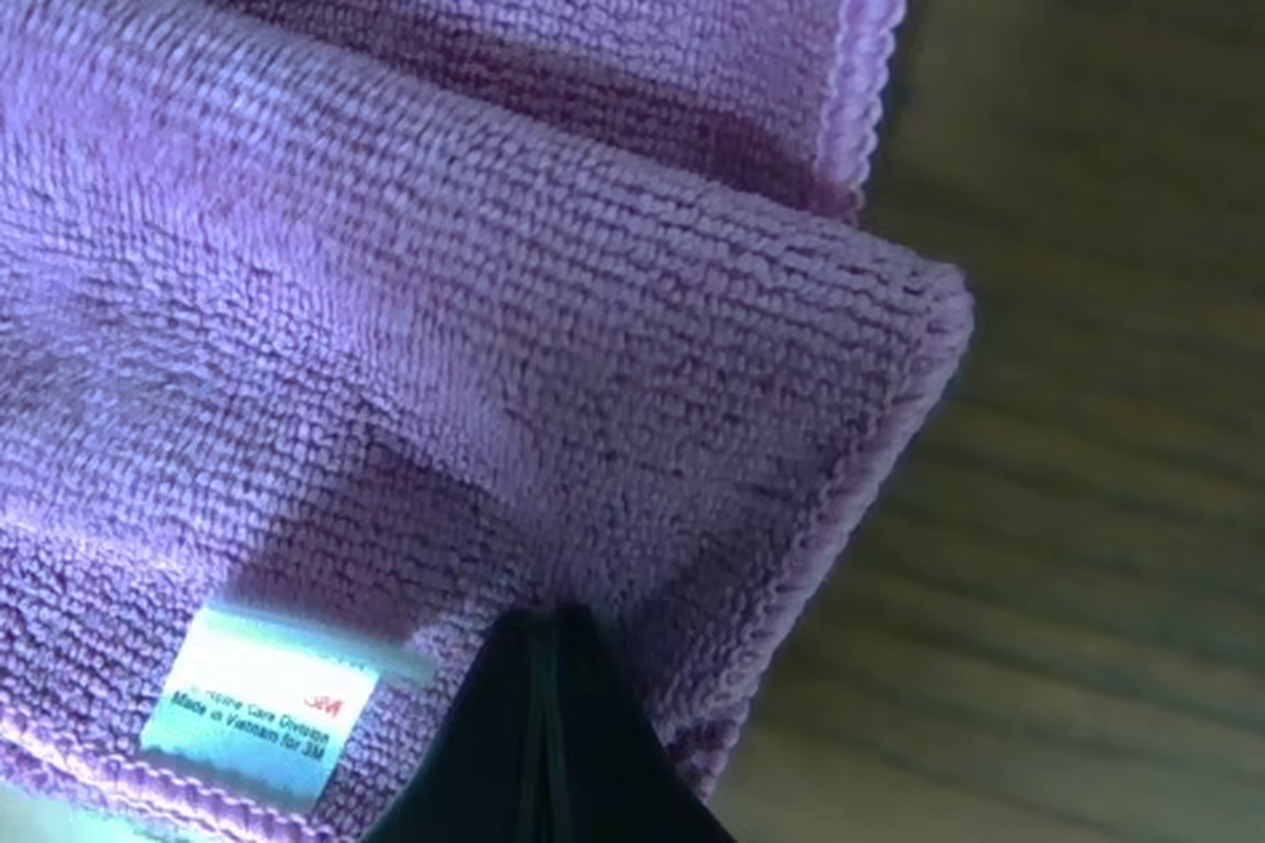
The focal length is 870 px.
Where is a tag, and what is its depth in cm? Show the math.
Location: (268, 684)
Edges: (175, 662), (347, 736)
Apparent size = √((347 − 175)² + (736 − 662)²) = 187 px
Physical size ≈ 2.2 cm
Depth = focal length × physical size ÷ apparent size = 870 × 2.2 ÷ 187 = 10.2 cm
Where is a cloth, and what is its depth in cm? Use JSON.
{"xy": [185, 318], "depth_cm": 9.9}
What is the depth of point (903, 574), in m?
0.10
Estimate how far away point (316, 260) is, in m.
0.09
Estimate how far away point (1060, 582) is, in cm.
9.4
